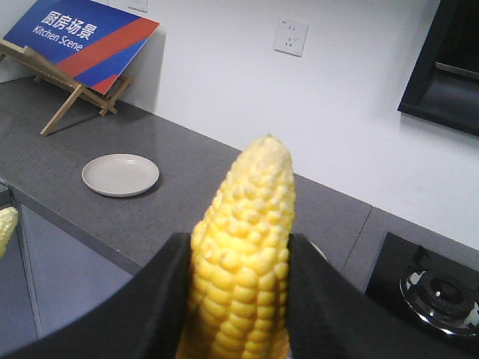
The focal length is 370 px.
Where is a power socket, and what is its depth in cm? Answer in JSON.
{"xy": [292, 31], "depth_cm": 103.5}
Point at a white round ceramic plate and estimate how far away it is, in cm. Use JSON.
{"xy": [118, 175], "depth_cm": 103.3}
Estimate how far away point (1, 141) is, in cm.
109.9
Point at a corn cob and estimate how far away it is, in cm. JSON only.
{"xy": [236, 302], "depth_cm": 9.2}
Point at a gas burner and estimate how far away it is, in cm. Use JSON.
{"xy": [441, 301], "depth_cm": 78.1}
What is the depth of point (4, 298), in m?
1.094
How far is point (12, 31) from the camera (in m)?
1.371
